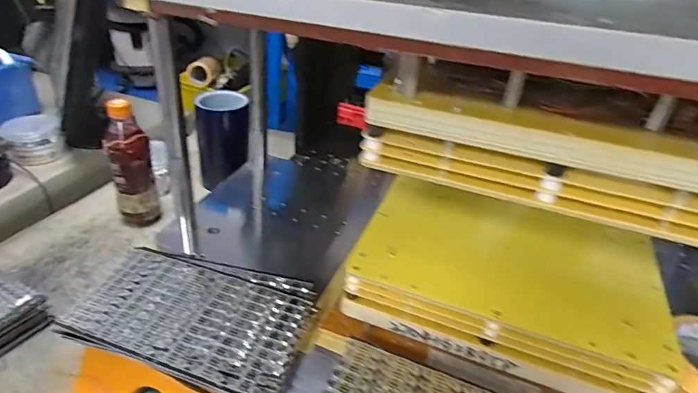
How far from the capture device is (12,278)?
1.796 feet

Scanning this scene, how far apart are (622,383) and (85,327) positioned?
422mm

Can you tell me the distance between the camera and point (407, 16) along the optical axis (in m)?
0.26

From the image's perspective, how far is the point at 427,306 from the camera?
39.0cm

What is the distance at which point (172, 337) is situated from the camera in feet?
1.21

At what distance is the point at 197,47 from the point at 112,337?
7.826 ft

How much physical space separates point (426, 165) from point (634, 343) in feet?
0.66

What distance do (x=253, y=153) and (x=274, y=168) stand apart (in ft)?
0.14

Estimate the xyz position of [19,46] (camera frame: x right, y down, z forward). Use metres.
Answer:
(-1.008, -0.458, 1.339)

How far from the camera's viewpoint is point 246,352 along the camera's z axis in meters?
0.37

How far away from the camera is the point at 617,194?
29.4cm

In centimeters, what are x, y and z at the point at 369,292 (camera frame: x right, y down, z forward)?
(1.6, 8.4, 40.0)

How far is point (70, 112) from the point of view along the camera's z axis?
797 mm

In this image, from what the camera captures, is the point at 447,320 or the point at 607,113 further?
the point at 447,320

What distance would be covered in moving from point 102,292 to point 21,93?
32.91 inches

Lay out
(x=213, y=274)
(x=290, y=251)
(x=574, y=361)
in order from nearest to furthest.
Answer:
(x=574, y=361) < (x=213, y=274) < (x=290, y=251)

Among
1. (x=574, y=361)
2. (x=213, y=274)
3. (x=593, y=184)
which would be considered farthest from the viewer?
(x=213, y=274)

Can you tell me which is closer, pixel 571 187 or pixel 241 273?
pixel 571 187

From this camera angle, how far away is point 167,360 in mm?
348

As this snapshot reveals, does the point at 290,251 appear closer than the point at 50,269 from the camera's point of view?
No

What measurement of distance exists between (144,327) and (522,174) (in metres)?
0.32

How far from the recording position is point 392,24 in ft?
0.87

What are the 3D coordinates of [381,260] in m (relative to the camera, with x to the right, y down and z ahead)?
(0.026, 0.057, 0.405)
